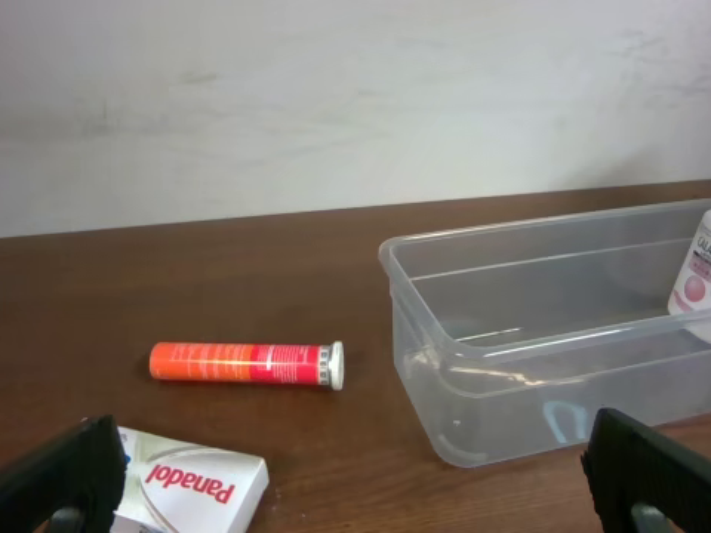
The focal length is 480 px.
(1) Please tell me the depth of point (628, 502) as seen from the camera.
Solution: 82 mm
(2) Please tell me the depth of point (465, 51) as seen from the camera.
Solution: 584 mm
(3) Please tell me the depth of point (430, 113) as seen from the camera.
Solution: 612 mm
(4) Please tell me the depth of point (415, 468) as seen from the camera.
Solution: 292 mm
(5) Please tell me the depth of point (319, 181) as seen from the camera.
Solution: 625 mm
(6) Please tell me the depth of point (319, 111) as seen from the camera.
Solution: 585 mm
